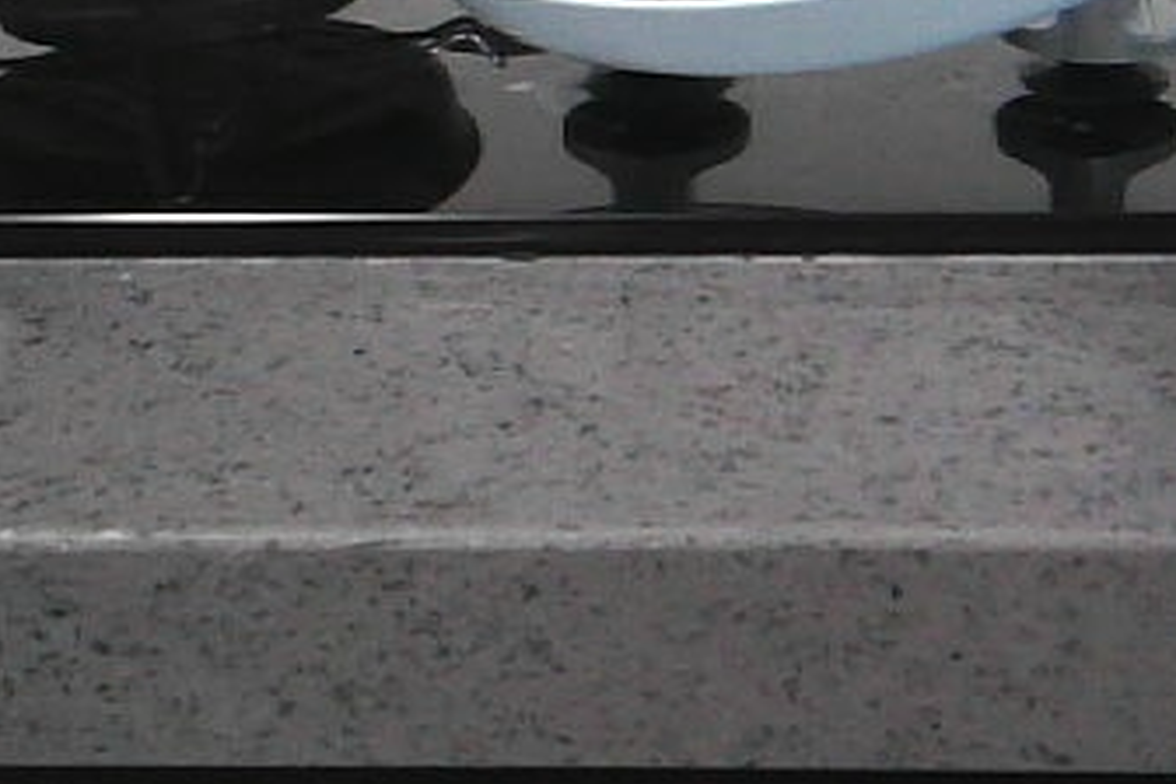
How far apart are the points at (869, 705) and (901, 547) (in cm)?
2.6
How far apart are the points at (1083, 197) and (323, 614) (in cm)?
18.4
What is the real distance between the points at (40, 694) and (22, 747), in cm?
1.1
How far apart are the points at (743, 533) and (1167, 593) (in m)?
0.06
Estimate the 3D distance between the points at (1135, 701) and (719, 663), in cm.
5.9
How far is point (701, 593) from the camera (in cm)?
23.6
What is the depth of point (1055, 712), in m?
0.24
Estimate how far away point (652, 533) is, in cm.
23.4
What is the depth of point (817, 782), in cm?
28.6
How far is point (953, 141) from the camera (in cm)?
85.3
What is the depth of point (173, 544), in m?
0.23
